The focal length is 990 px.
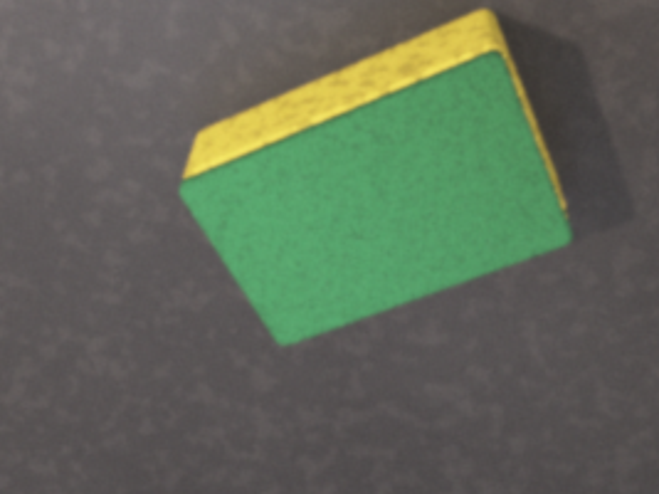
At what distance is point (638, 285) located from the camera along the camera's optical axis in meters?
0.331

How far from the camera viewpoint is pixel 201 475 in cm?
39.0

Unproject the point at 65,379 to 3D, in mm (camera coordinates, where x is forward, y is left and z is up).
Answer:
(365, 97, -49)

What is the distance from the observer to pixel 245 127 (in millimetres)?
292

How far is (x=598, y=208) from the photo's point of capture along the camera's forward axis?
12.42 inches

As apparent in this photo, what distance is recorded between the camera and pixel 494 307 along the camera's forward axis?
33.9cm

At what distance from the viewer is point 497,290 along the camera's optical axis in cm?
33.5

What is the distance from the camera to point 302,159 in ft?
0.890

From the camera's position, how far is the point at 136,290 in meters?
0.342

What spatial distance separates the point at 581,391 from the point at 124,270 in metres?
0.169

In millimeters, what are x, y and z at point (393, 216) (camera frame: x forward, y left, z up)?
(280, -18, 9)
